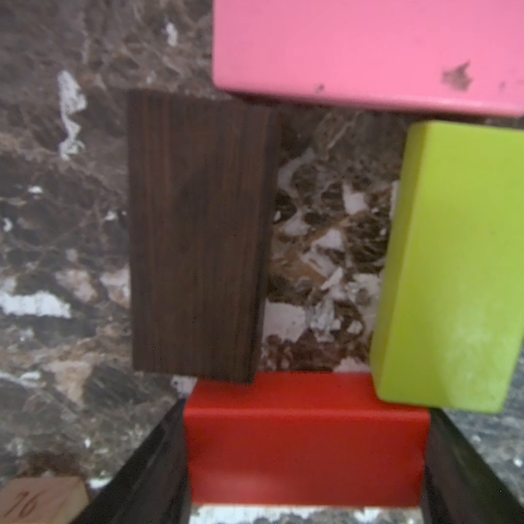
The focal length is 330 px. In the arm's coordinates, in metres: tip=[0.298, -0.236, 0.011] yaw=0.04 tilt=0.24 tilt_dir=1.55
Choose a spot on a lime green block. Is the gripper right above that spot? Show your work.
Lime green block: at (484, 187)
Going straight down, the gripper lands at: (307, 415)
Error right in the picture ≈ 0.035 m
Error up in the picture ≈ 0.063 m
Picture right, in the arm's axes = (cos(yaw), sin(yaw)) = (cos(0.04), sin(0.04)) = (0.999, 0.040)
Picture up, in the arm's axes = (-sin(yaw), cos(yaw)) = (-0.040, 0.999)
Move = error right × picture right + error up × picture up = 0.035 × (0.999, 0.040) + 0.063 × (-0.040, 0.999) = (0.032, 0.064) m
New position = tip + move = (0.298, -0.236) + (0.032, 0.064) = (0.330, -0.172) m
Distance to move = √(0.032² + 0.064²) = 0.072 m
Lined up (within 0.02 m)? 0.072 ≥ 0.02, so no
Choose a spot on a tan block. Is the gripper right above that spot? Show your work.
Tan block: at (35, 500)
Going straight down, the gripper lands at: (307, 415)
Error right in the picture ≈ -0.083 m
Error up in the picture ≈ -0.028 m
Picture right, in the arm's axes = (cos(yaw), sin(yaw)) = (cos(0.04), sin(0.04)) = (0.999, 0.040)
Picture up, in the arm's axes = (-sin(yaw), cos(yaw)) = (-0.040, 0.999)
Move = error right × picture right + error up × picture up = -0.083 × (0.999, 0.040) + (-0.028) × (-0.040, 0.999) = (-0.082, -0.031) m
New position = tip + move = (0.298, -0.236) + (-0.082, -0.031) = (0.216, -0.267) m
Distance to move = √((-0.082)² + (-0.031)²) = 0.088 m
Lined up (within 0.02 m)? 0.088 ≥ 0.02, so no
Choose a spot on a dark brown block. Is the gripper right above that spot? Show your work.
Dark brown block: at (201, 145)
Going straight down, the gripper lands at: (307, 415)
Error right in the picture ≈ -0.021 m
Error up in the picture ≈ 0.071 m
Picture right, in the arm's axes = (cos(yaw), sin(yaw)) = (cos(0.04), sin(0.04)) = (0.999, 0.040)
Picture up, in the arm's axes = (-sin(yaw), cos(yaw)) = (-0.040, 0.999)
Move = error right × picture right + error up × picture up = -0.021 × (0.999, 0.040) + 0.071 × (-0.040, 0.999) = (-0.024, 0.070) m
New position = tip + move = (0.298, -0.236) + (-0.024, 0.070) = (0.274, -0.166) m
Distance to move = √((-0.024)² + 0.070²) = 0.074 m
Lined up (within 0.02 m)? 0.074 ≥ 0.02, so no
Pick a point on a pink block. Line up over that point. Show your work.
Pink block: at (373, 23)
Going straight down, the gripper lands at: (307, 415)
Error right in the picture ≈ 0.012 m
Error up in the picture ≈ 0.091 m
Picture right, in the arm's axes = (cos(yaw), sin(yaw)) = (cos(0.04), sin(0.04)) = (0.999, 0.040)
Picture up, in the arm's axes = (-sin(yaw), cos(yaw)) = (-0.040, 0.999)
Move = error right × picture right + error up × picture up = 0.012 × (0.999, 0.040) + 0.091 × (-0.040, 0.999) = (0.008, 0.091) m
New position = tip + move = (0.298, -0.236) + (0.008, 0.091) = (0.306, -0.145) m
Distance to move = √(0.008² + 0.091²) = 0.091 m
Lined up to begin with (within 0.02 m)? 0.091 ≥ 0.02, so no
